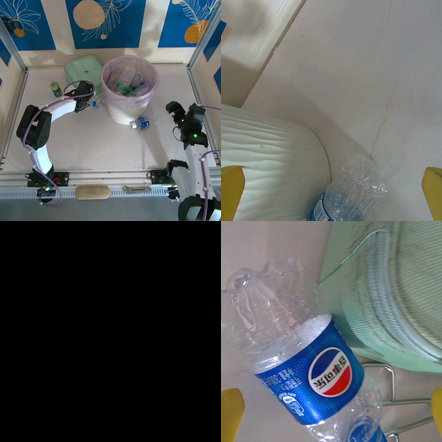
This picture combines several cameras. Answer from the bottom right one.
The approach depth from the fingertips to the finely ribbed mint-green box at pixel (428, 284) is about 1.9 centimeters.
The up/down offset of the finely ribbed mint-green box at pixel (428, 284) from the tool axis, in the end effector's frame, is 5.2 centimeters up.
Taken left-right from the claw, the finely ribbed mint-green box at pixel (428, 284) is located 4.4 centimeters right.
